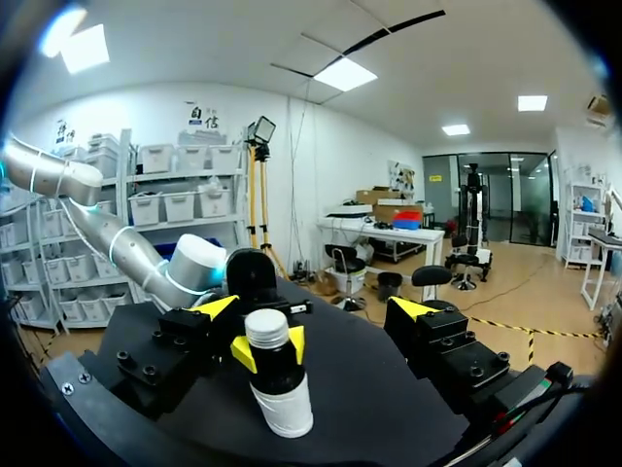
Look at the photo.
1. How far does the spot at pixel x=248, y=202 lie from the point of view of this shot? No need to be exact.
173 centimetres from the camera.
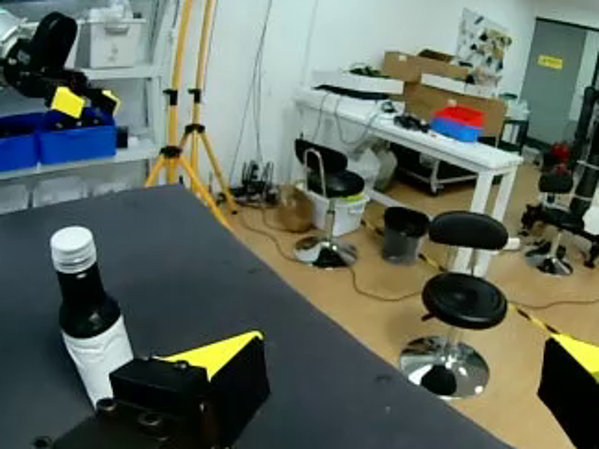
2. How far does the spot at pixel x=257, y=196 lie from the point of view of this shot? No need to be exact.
282 centimetres from the camera.
